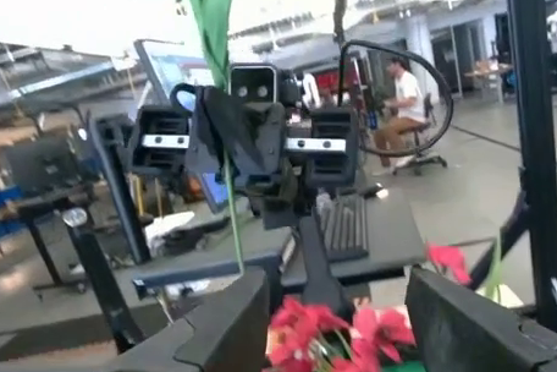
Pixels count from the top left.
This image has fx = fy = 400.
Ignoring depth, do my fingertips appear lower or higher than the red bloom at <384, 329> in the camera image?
In the camera image, the fingertips appear higher than the red bloom at <384, 329>.
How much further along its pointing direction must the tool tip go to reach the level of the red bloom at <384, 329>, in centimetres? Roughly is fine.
The red bloom at <384, 329> is 10 centimetres ahead.
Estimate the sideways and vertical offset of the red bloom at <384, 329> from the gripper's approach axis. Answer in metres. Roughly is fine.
In the gripper frame, pointing the fingers straight at the red bloom at <384, 329> calls for a shift of 0.04 metres to the right and 0.09 metres down.
